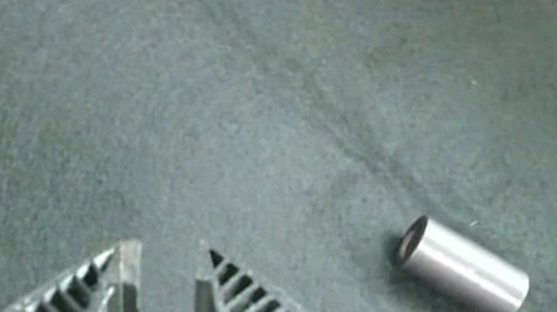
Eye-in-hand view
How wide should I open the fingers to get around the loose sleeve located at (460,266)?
17 millimetres
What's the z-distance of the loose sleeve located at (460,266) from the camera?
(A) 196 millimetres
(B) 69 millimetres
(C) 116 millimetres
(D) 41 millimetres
(A)
